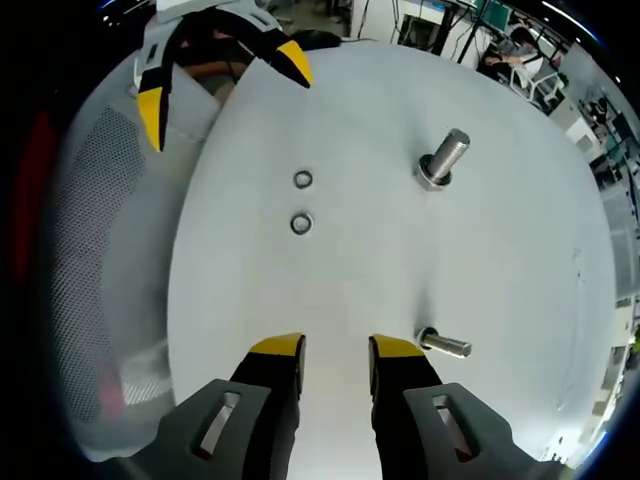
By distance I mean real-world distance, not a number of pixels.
<question>Any idea how far pixel (341, 305) is from pixel (194, 340)?</question>
<answer>Around 13.3 centimeters.</answer>
<question>Tell me the distance from the viewpoint to pixel (341, 305).</question>
<answer>Around 15.6 centimeters.</answer>
<question>Distance between pixel (289, 351) and pixel (437, 144) please</question>
<answer>Around 24.5 centimeters.</answer>
<question>Which object has the greater depth, pixel (194, 340) or pixel (289, 351)?</question>
<answer>Pixel (194, 340).</answer>
